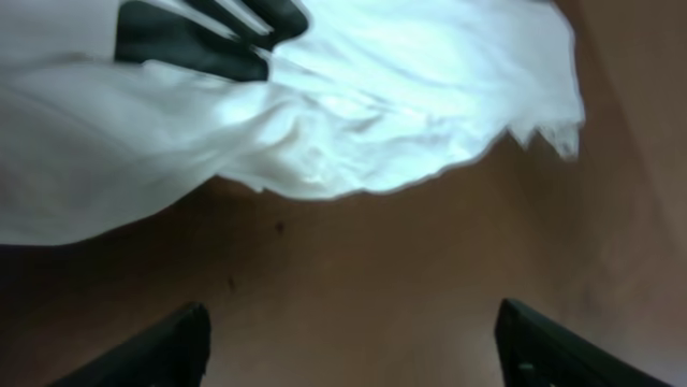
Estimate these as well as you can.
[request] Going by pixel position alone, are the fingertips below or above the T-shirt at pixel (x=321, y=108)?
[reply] Below
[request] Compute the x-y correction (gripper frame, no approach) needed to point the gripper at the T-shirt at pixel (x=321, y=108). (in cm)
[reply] Left by 1.6 cm; up by 2.3 cm
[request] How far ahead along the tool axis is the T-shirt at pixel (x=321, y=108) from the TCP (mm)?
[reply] ~155 mm
